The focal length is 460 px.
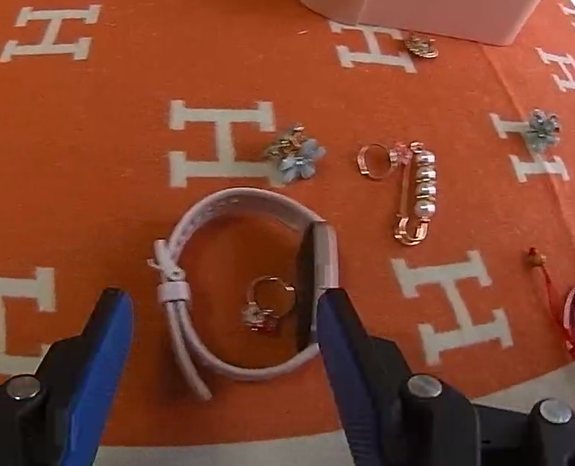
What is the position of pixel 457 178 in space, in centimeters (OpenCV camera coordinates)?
(8.1, -2.4, 20.7)

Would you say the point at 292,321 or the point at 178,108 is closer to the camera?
the point at 292,321

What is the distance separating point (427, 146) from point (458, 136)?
0.02 meters

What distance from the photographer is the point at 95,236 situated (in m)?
0.15

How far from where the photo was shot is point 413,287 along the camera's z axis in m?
0.18

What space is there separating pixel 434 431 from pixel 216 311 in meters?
0.10

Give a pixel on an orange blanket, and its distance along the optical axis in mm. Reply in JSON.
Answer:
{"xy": [59, 166], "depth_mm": 163}

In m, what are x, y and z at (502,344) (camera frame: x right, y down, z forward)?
(0.090, 0.048, 0.175)

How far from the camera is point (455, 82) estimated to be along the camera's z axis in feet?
0.79

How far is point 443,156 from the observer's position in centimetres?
21.2

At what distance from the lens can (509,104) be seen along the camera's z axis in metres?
0.24

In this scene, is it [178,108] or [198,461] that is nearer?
[198,461]

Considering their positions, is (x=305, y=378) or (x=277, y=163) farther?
(x=277, y=163)

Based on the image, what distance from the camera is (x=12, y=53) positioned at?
0.18m

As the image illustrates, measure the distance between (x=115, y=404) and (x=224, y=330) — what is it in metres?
0.04

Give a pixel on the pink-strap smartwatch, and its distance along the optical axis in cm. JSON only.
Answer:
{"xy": [239, 294], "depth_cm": 15.9}

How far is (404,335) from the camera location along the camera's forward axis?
0.17m

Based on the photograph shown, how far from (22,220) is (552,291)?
0.23m

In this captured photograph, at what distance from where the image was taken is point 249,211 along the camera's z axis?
171 millimetres
